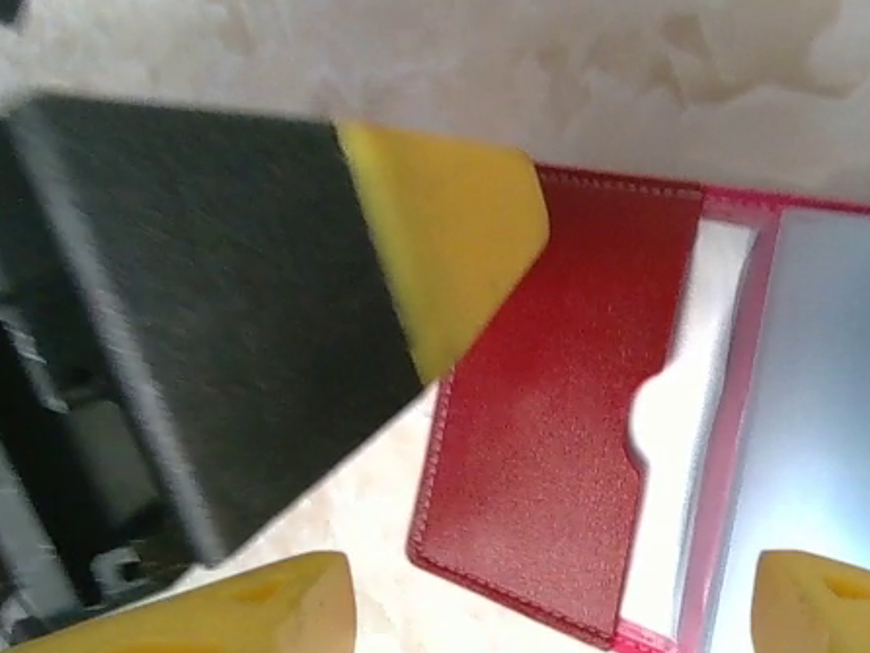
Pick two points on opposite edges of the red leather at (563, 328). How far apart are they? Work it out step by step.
True size ≈ 10.5 cm
Edges: (509, 606), (594, 176)
Apparent size = √((594 − 509)² + (606 − 176)²) = 438 px
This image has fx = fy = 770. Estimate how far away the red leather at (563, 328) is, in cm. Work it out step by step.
Depth = focal length × true size ÷ apparent size = 770 × 10.5 ÷ 438 = 18.5 cm
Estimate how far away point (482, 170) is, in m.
0.109
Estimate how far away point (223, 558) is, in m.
0.094
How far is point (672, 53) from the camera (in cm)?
17.2
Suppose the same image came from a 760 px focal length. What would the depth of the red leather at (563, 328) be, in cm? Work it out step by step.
Depth = focal length × true size ÷ apparent size = 760 × 10.5 ÷ 438 = 18.2 cm
